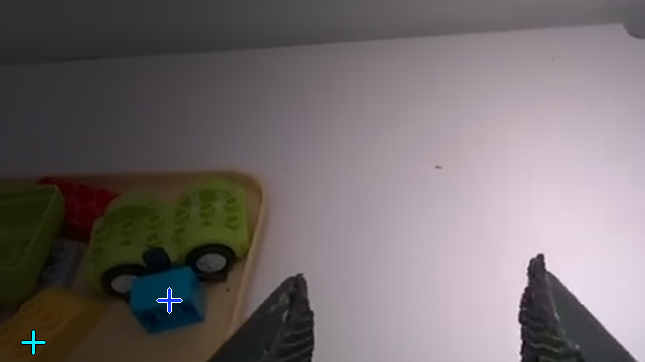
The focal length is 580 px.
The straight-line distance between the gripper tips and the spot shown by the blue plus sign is 26 cm.
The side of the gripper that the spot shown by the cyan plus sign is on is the left.
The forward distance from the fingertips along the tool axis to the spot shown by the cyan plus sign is 14 cm.
